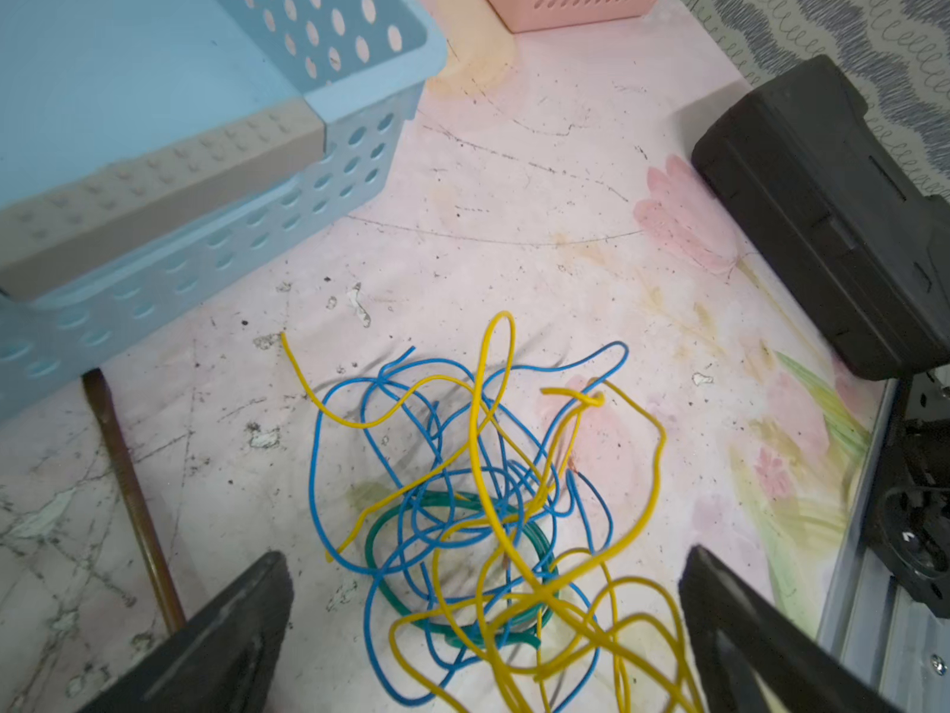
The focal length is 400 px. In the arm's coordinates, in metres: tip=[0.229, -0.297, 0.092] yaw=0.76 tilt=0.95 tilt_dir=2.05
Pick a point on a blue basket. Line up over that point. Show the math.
Blue basket: pixel (63, 85)
Where the gripper would land: (418, 561)
Gap right in the picture ≈ -0.164 m
Gap up in the picture ≈ 0.171 m
Picture right, in the arm's axes = (cos(yaw), sin(yaw)) = (cos(0.76), sin(0.76)) = (0.725, 0.689)
Picture up, in the arm's axes = (-sin(yaw), cos(yaw)) = (-0.689, 0.725)
Move = gap right · picture right + gap up · picture up = -0.164 · (0.725, 0.689) + 0.171 · (-0.689, 0.725) = (-0.237, 0.011) m
Target = tip + move = (0.229, -0.297) + (-0.237, 0.011) = (-0.008, -0.286) m
Length of the move = √((-0.237)² + 0.011²) = 0.237 m
Lined up already (within 0.02 m)? 0.237 ≥ 0.02, so no
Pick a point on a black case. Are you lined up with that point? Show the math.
Black case: pixel (875, 256)
Where the gripper would land: (418, 561)
Gap right in the picture ≈ 0.300 m
Gap up in the picture ≈ 0.174 m
Picture right, in the arm's axes = (cos(yaw), sin(yaw)) = (cos(0.76), sin(0.76)) = (0.725, 0.689)
Picture up, in the arm's axes = (-sin(yaw), cos(yaw)) = (-0.689, 0.725)
Move = gap right · picture right + gap up · picture up = 0.300 · (0.725, 0.689) + 0.174 · (-0.689, 0.725) = (0.098, 0.333) m
Target = tip + move = (0.229, -0.297) + (0.098, 0.333) = (0.327, 0.036) m
Length of the move = √(0.098² + 0.333²) = 0.347 m
Lined up (within 0.02 m)? 0.347 ≥ 0.02, so no
